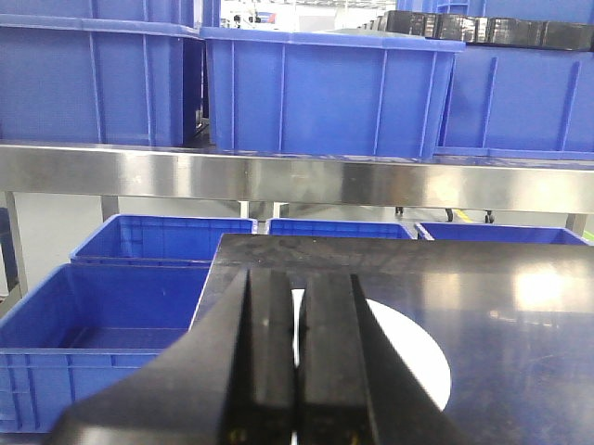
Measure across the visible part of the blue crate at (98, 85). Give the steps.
True span ≈ 15.6 cm
Opposite edges: (96, 142), (102, 19)
Apparent span = √((102 − 96)² + (142 − 19)²) = 123 px
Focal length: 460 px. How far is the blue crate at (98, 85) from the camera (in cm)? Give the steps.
Depth = focal length × true span ÷ apparent span = 460 × 15.6 ÷ 123 = 58.3 cm
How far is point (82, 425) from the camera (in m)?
0.06
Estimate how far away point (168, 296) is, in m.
1.14
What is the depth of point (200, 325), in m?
0.09
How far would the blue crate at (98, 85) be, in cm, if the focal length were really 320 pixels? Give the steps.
Depth = focal length × true span ÷ apparent span = 320 × 15.6 ÷ 123 = 40.6 cm
